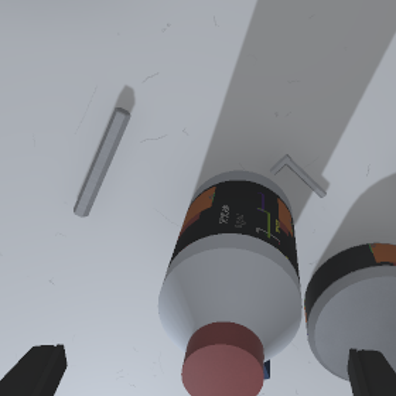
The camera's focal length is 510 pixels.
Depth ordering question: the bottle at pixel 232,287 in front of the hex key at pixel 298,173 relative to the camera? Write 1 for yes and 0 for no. 1
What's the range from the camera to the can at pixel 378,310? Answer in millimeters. About 275mm
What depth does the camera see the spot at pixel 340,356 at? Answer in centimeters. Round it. About 29cm
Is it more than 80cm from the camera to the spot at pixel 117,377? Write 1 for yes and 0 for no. 0
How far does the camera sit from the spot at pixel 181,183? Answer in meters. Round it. About 0.30m
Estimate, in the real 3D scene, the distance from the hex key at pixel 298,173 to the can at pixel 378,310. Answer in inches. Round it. About 3in
